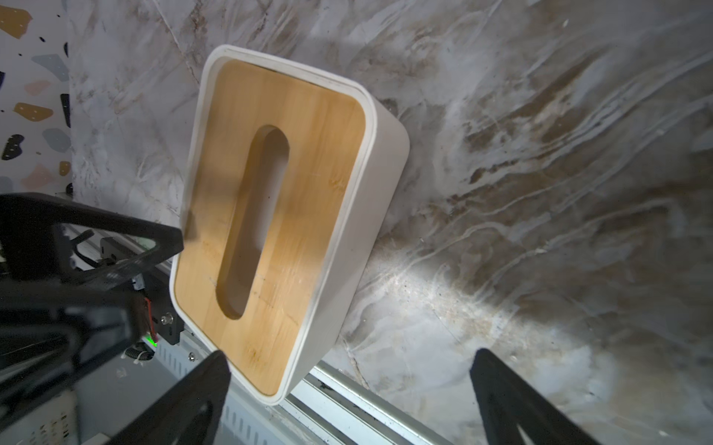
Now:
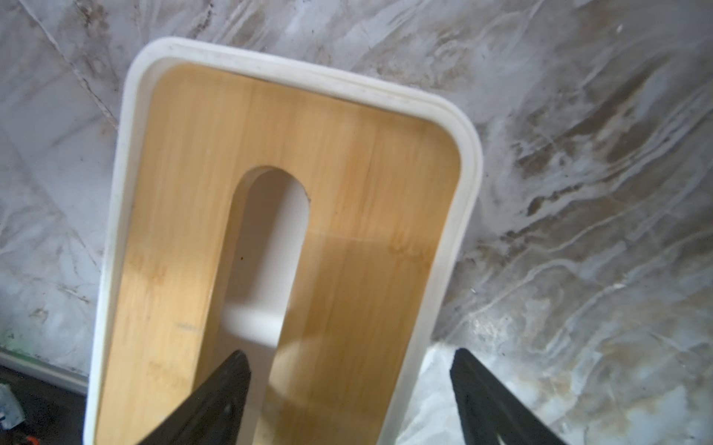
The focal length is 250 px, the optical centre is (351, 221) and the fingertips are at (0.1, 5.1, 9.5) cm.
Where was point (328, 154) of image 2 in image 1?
[302, 118]
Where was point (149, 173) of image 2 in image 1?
[211, 126]
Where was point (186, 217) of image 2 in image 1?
[227, 153]
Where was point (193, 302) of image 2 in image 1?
[227, 208]
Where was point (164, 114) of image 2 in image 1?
[220, 91]
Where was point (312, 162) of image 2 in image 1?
[293, 124]
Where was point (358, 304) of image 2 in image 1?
[309, 216]
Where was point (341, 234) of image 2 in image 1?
[304, 171]
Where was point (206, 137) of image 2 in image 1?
[240, 105]
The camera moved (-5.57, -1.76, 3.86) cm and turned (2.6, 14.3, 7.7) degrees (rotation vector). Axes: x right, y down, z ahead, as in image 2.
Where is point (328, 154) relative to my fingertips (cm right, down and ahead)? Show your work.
Match in image 1: (302, 118)
Lens distortion: small
With the camera's turn undone = (302, 118) rotated by (-2.6, -14.3, -7.7) degrees = (220, 135)
Shift in x = 220 − 328 = -108 px
Pixels from centre = 220 − 351 = -131 px
Depth = (focal length × move right − pixels from centre × move ahead) / shift = (250 × (-5.57) − (-131) × 3.86) / (-108) = (-1392.5 − (-505.66)) / (-108) = -886.84 / (-108) = 8.2 cm
Right of the camera = (x − centre x) × depth / focal length = (328 − 351) × 8.2 / 250 = -0.8 cm
Down from the camera = (y − centre y) × depth / focal length = (154 − 221) × 8.2 / 250 = -2.2 cm
Offset = (right, down, depth) − fingertips = (-0.8, -2.2, 8.2) − (0.1, 5.1, 9.5) = (-0.9, -7.3, -1.3) cm
Between the fingers? no
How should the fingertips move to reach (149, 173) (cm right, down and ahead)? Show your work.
Match in image 1: (211, 126)
Lens distortion: small
With the camera's turn undone = (211, 126) rotated by (-2.6, -14.3, -7.7) degrees = (103, 148)
Shift in x = 103 − 149 = -46 px
Pixels from centre = 103 − 351 = -248 px
Depth = (focal length × move right − pixels from centre × move ahead) / shift = (250 × (-5.57) − (-248) × 3.86) / (-46) = (-1392.5 − (-957.28)) / (-46) = -435.22 / (-46) = 9.5 cm
Right of the camera = (x − centre x) × depth / focal length = (149 − 351) × 9.5 / 250 = -7.7 cm
Down from the camera = (y − centre y) × depth / focal length = (173 − 221) × 9.5 / 250 = -1.8 cm
Offset = (right, down, depth) − fingertips = (-7.7, -1.8, 9.5) − (0.1, 5.1, 9.5) = (-7.8, -6.9, 0.0) cm
Between the fingers? no
